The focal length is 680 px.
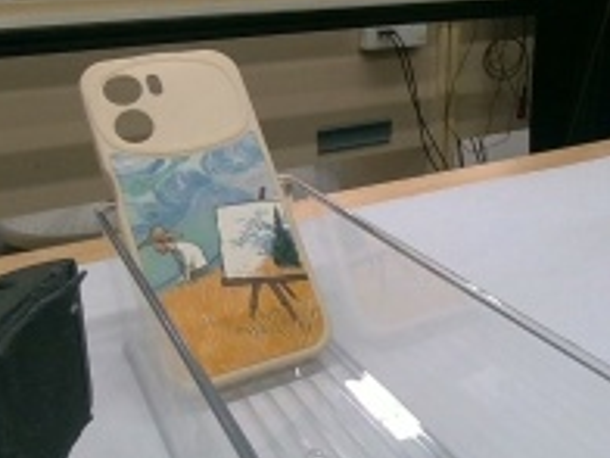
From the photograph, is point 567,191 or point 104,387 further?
point 567,191

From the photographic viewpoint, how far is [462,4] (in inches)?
52.94

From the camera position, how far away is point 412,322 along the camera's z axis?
0.853 feet

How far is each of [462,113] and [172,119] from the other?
1624 millimetres

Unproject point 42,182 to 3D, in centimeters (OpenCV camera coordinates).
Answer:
(-55.5, -9.8, 144.9)

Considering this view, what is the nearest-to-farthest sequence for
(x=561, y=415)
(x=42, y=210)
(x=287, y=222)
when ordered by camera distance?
(x=561, y=415)
(x=287, y=222)
(x=42, y=210)

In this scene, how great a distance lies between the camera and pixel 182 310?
29.6 centimetres

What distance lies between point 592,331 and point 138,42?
946 mm

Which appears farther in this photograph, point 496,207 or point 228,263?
point 496,207

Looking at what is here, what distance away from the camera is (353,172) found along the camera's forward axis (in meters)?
1.786

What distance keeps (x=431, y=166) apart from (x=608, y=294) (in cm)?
151.1

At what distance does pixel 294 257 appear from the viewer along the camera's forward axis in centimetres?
32.2

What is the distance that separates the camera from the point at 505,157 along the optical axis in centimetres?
195.0

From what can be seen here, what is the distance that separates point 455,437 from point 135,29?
1.008 m

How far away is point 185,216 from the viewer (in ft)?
1.028

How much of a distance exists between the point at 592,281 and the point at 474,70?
60.46 inches

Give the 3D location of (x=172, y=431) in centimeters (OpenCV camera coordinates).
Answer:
(-5.4, 8.3, 27.6)

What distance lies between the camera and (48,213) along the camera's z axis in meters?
1.475

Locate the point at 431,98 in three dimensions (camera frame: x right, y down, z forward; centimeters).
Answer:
(33.6, -34.6, 178.8)

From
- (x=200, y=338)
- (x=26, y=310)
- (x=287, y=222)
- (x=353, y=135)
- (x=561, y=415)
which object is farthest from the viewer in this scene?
(x=353, y=135)

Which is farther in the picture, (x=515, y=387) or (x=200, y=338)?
(x=200, y=338)

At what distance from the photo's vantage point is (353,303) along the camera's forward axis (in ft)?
1.006
